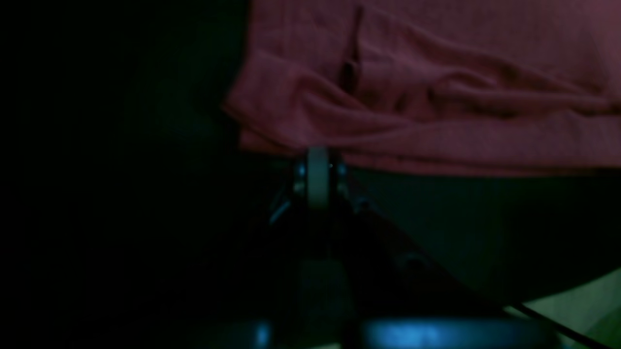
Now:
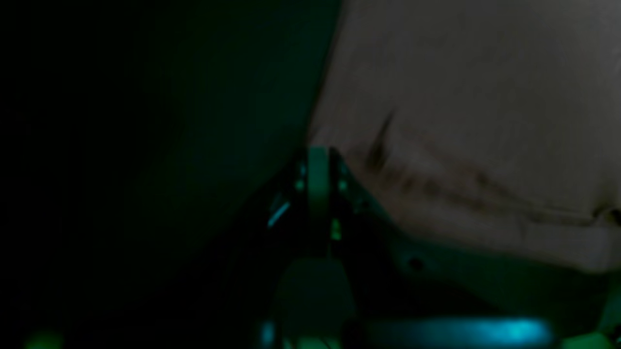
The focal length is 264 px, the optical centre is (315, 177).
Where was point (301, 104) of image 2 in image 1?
[221, 21]
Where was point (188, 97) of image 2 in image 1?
[59, 47]
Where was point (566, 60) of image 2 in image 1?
out of view
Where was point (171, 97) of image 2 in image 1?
[36, 54]
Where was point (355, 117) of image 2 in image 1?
[304, 22]
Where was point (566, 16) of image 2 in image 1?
out of view
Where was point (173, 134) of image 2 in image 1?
[55, 104]
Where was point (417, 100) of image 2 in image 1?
out of view
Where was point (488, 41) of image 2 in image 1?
out of view
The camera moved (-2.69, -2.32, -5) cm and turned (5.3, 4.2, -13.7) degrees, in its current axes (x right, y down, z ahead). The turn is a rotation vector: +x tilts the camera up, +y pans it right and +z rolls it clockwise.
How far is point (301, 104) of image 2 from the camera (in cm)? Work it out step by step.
Same point in image 1: (221, 21)
Lens distortion: small
With the camera's turn undone = (221, 21) rotated by (-5.3, -4.2, 13.7) degrees = (240, 30)
Disparity in y = 30 - 104 = -74 px
Pixels from centre = 30 - 177 = -147 px
Depth = (focal length * move down - pixels from centre * move ahead) / disparity = (264 * (-2.32) - (-147) * (-5)) / (-74) = (-612.48 - 735) / (-74) = -1347.48 / (-74) = 18.2 cm
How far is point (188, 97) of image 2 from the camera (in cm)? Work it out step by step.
Same point in image 1: (59, 47)
Lens distortion: small
With the camera's turn undone = (59, 47) rotated by (-5.3, -4.2, 13.7) degrees = (71, 9)
Disparity in x = 71 - 188 = -117 px
Pixels from centre = 71 - 315 = -244 px
Depth = (focal length * move right - pixels from centre * move ahead) / disparity = (264 * (-2.69) - (-244) * (-5)) / (-117) = (-710.16 - 1220) / (-117) = -1930.16 / (-117) = 16.5 cm
